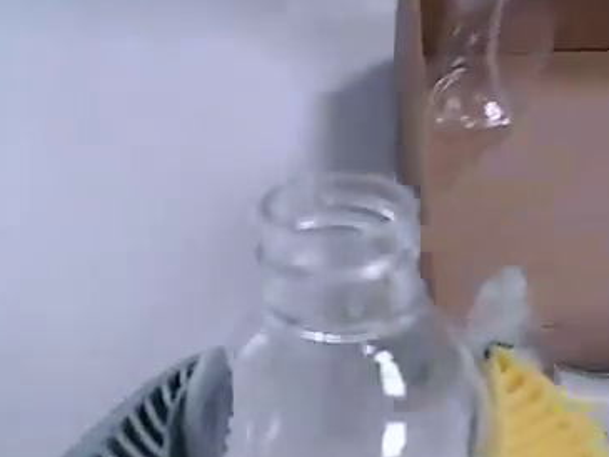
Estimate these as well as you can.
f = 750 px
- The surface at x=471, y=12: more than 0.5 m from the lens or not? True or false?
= False
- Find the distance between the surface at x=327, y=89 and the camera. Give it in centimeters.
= 34.1
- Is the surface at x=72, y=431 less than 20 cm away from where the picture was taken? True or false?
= False
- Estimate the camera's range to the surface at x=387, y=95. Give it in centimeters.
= 33.8
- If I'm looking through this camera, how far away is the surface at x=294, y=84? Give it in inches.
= 13.5
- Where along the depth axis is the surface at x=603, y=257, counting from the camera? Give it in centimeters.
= 28.6
